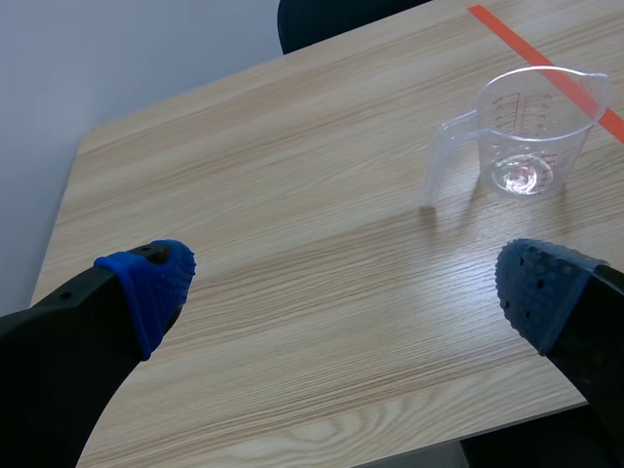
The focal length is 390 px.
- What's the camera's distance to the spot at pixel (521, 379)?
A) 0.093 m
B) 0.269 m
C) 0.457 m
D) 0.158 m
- B
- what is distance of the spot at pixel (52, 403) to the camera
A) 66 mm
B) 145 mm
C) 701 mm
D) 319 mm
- A
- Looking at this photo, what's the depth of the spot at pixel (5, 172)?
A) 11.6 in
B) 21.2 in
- B
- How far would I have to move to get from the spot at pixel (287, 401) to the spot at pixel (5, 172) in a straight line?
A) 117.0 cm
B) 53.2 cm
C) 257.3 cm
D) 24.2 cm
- B
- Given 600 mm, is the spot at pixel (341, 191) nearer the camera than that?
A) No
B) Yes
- B
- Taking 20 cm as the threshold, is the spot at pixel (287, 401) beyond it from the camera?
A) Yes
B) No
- A
